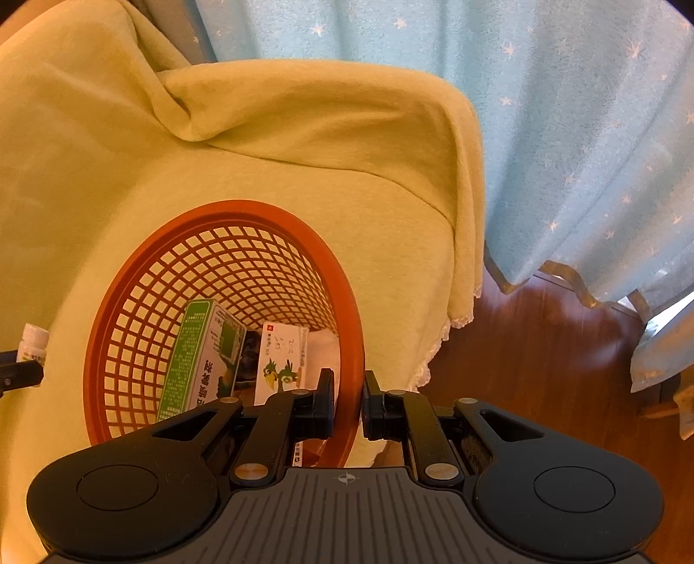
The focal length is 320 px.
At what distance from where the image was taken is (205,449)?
0.061 m

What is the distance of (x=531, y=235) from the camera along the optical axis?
0.572 meters

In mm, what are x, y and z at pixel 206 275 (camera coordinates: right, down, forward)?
(-101, -20, 225)

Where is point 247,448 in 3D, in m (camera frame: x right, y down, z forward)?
(-0.021, 0.032, 0.064)

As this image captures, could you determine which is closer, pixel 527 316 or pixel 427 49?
pixel 427 49

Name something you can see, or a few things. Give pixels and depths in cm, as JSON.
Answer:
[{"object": "yellow blanket", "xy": [282, 143], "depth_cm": 47.5}, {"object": "green box", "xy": [193, 360], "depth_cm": 21.7}, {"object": "dark wooden floor", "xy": [542, 369], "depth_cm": 73.1}, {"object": "pale blue star-printed curtain", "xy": [564, 130], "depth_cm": 37.0}]

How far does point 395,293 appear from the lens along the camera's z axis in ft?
1.282

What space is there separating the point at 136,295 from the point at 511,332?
2.732 ft

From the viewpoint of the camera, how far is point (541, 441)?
0.198 ft

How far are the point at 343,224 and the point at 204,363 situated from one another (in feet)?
0.916

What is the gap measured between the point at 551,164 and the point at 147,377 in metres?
0.617

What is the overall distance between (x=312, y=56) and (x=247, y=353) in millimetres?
516

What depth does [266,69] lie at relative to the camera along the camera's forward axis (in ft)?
1.221

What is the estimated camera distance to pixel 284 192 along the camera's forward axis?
1.542 ft

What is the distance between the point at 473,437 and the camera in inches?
2.77

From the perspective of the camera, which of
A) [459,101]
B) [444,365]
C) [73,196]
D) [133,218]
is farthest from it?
[444,365]

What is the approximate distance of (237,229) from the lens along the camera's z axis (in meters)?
0.192

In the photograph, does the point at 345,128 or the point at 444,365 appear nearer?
the point at 345,128
